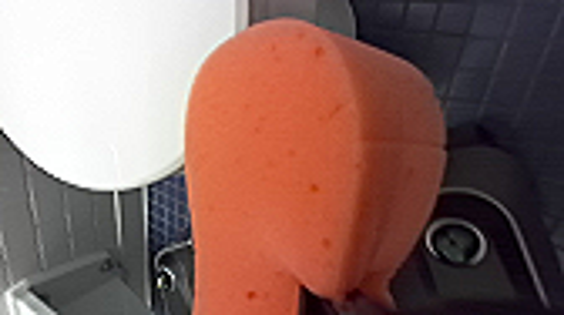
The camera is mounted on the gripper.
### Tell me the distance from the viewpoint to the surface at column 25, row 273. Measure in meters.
0.827 m.

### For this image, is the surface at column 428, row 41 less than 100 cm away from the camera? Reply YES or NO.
YES.

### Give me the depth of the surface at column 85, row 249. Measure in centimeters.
95.9 cm.

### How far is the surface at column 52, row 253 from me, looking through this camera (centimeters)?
87.5 cm.

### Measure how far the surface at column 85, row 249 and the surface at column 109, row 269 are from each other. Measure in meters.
0.114 m.

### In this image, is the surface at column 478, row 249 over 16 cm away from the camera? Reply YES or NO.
YES.

